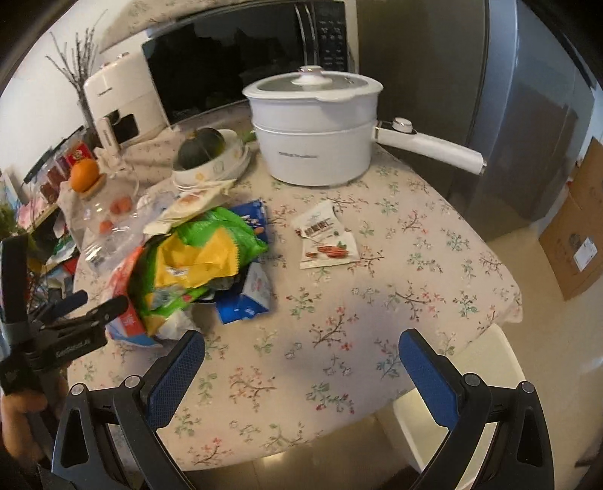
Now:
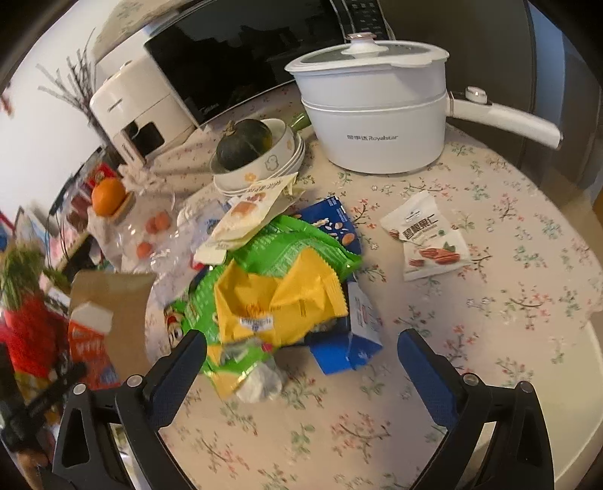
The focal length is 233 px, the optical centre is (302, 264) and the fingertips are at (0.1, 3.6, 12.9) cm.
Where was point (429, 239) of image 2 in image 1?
[326, 238]
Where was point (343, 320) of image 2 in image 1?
[239, 284]
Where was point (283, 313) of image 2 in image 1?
[196, 268]
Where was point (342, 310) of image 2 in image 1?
[234, 271]
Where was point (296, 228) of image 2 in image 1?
[229, 219]
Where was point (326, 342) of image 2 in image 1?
[226, 299]
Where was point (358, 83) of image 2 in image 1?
[291, 111]
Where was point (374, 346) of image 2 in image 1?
[261, 308]
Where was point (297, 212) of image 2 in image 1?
[230, 207]
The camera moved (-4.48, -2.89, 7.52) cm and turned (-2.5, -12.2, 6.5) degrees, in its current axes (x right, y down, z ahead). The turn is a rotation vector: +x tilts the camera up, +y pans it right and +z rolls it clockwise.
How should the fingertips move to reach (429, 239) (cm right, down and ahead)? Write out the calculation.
In image 1: (326, 238)
Lens distortion: too large to triangulate
Estimated depth ≈ 22.1 cm
Right of the camera ≈ 13.5 cm
Down from the camera ≈ -2.7 cm
From the fingertips = (right, down, depth) − fingertips = (13.5, -2.7, 22.1) − (0.1, 3.6, 12.9) = (13.4, -6.3, 9.2) cm
Between the fingers? no
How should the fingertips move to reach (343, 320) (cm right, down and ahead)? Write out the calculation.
In image 1: (239, 284)
Lens distortion: small
Without the rotation = (239, 284) rotated by (2.5, 12.2, -6.5) degrees = (292, 277)
Disparity in x = 292 − 343 = -51 px
Pixels from centre = 292 − 302 = -10 px
Depth = (focal length × move right − pixels from centre × move ahead) ÷ disparity = (233 × (-4.48) − (-10) × 7.52) ÷ (-51) = (-1043.84 − (-75.2)) ÷ (-51) = -968.64 ÷ (-51) = 19.0 cm
Right of the camera = (x − centre x) × depth ÷ focal length = (343 − 302) × 19.0 ÷ 233 = 3.3 cm
Down from the camera = (y − centre y) × depth ÷ focal length = (320 − 264) × 19.0 ÷ 233 = 4.6 cm
From the fingertips = (right, down, depth) − fingertips = (3.3, 4.6, 19.0) − (0.1, 3.6, 12.9) = (3.2, 1.0, 6.1) cm
Between the fingers? no
